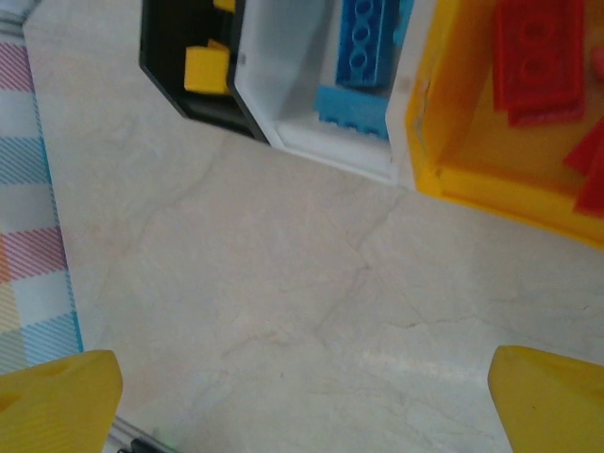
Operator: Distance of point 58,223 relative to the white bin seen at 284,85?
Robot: The actual distance between the white bin seen at 284,85 and point 58,223 is close to 26.5 inches.
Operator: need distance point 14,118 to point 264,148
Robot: The vector from point 14,118 to point 264,148 has a length of 24.3 inches.
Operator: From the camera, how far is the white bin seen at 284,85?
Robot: Relative to the camera, the white bin seen at 284,85 sits at a depth of 10.1 inches.
